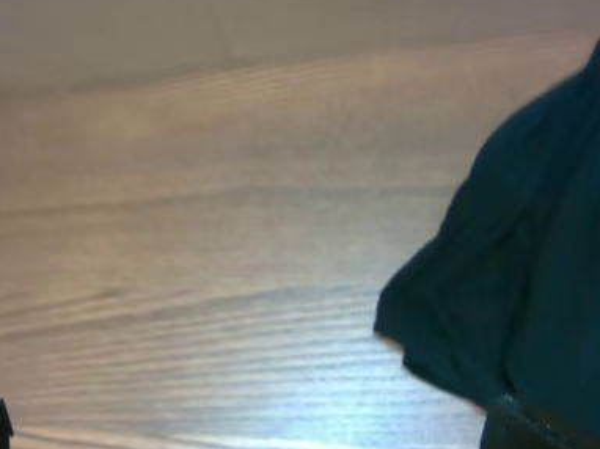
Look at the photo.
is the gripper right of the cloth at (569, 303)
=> no
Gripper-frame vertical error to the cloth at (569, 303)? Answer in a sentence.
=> For the arm to point straight at the cloth at (569, 303), its up/down shift in gripper coordinates is 125 millimeters down.
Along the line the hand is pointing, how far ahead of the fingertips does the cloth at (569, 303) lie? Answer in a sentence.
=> The gripper's remaining advance to be level with the cloth at (569, 303) is 239 millimeters.
